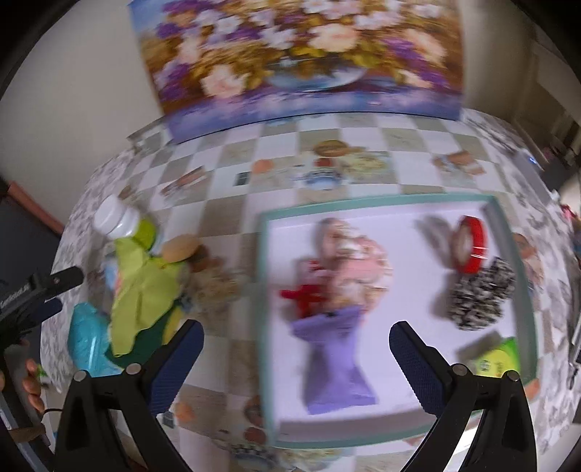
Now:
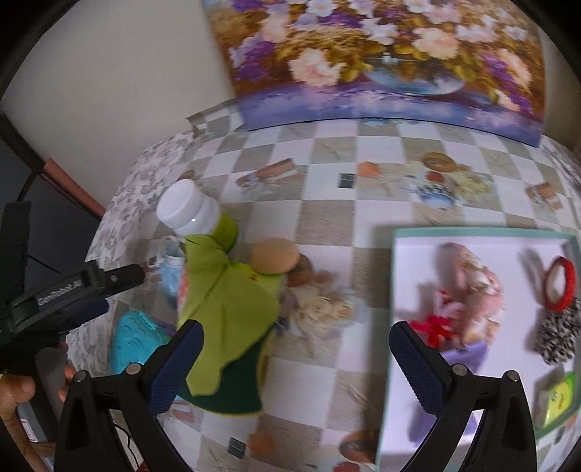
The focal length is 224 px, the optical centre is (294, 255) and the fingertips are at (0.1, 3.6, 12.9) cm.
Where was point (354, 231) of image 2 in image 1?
[244, 220]
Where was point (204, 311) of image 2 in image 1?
[127, 297]
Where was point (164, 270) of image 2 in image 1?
[107, 272]
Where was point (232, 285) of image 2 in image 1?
[148, 275]
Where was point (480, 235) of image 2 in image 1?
[360, 207]
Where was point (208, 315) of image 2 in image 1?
[129, 299]
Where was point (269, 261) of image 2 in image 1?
[173, 253]
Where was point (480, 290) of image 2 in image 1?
[345, 256]
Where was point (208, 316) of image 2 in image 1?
[130, 300]
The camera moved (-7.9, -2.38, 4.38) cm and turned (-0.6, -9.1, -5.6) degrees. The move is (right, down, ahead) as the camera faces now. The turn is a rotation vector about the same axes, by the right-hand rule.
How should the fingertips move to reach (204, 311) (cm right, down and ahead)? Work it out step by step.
Same point in image 1: (127, 297)
Lens distortion: noticeable, but triangulation still works here
Without the rotation = (127, 297) rotated by (0.6, 9.1, 5.6) degrees = (174, 277)
Parallax in y = 277 - 311 = -34 px
Pixels from centre = 277 - 255 = 22 px
Depth = (focal length · move down - pixels from centre · move ahead) / parallax = (224 · (-2.38) - 22 · 4.38) / (-34) = (-533.12 - 96.36) / (-34) = -629.48 / (-34) = 18.5 cm
Right of the camera ≈ -8.0 cm
Down from the camera ≈ 5.0 cm
Offset = (right, down, depth) - fingertips = (-8.0, 5.0, 18.5) - (0.1, 3.6, 12.9) = (-8.1, 1.4, 5.6) cm
Between the fingers? no
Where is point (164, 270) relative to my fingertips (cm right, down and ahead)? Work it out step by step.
Same point in image 1: (107, 272)
Lens distortion: too large to triangulate
Depth by eye ≈ 25.2 cm
Right of the camera ≈ -16.6 cm
Down from the camera ≈ 1.9 cm
Offset = (right, down, depth) - fingertips = (-16.6, 1.9, 25.2) - (0.1, 3.6, 12.9) = (-16.7, -1.7, 12.3) cm
Between the fingers? no
